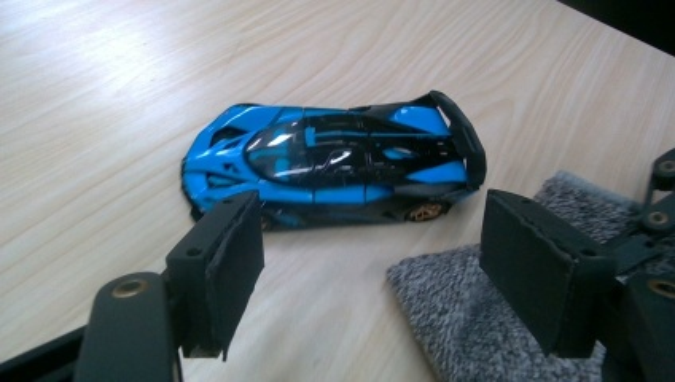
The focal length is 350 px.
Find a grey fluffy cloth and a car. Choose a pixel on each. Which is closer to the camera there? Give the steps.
Grey fluffy cloth: at (476, 341), depth ≈ 14.6 cm
Car: at (373, 163), depth ≈ 16.6 cm
Comparison: 14.6 < 16.6
Closer: grey fluffy cloth
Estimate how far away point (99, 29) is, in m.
0.234
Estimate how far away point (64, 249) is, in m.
0.155
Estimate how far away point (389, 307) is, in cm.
16.1
